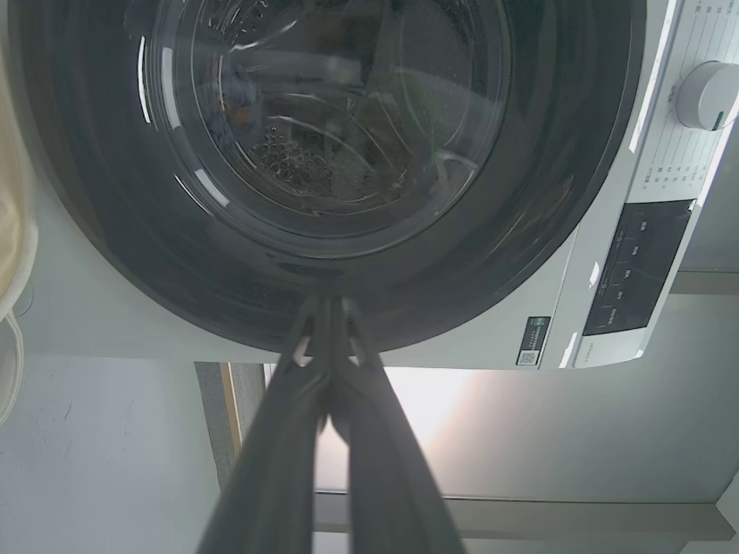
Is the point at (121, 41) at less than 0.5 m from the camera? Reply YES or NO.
YES

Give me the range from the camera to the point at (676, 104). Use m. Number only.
0.364

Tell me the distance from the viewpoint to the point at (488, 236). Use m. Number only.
0.397

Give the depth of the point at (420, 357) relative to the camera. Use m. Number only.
0.453

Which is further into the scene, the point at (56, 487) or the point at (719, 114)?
point at (56, 487)

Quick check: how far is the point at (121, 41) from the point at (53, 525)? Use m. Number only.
0.833

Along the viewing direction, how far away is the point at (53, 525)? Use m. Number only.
0.735

